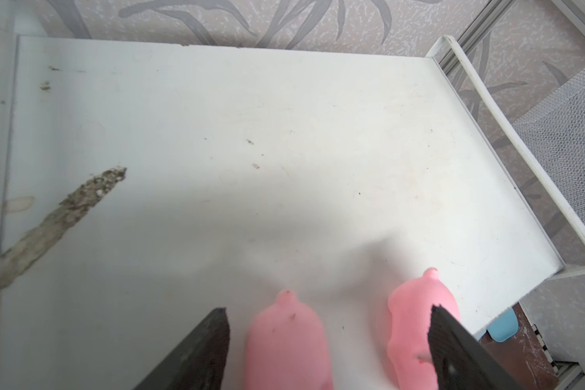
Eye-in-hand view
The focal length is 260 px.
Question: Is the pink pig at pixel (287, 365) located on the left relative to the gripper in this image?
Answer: Yes.

